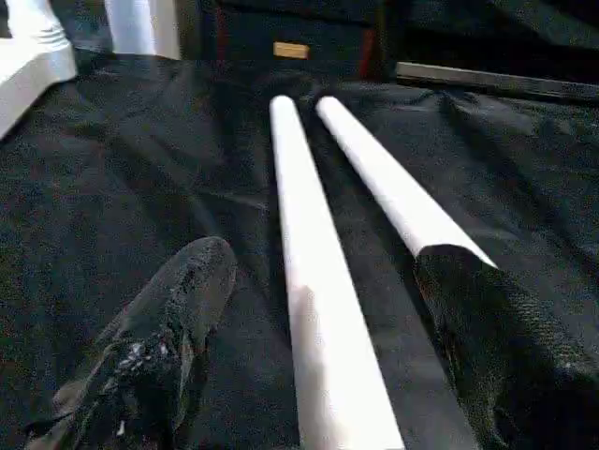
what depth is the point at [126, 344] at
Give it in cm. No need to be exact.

Approximately 6 centimeters

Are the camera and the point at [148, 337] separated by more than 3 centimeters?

Yes

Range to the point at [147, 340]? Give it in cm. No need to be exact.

Approximately 7 centimeters

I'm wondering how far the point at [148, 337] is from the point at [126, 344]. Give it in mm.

Approximately 4 millimeters

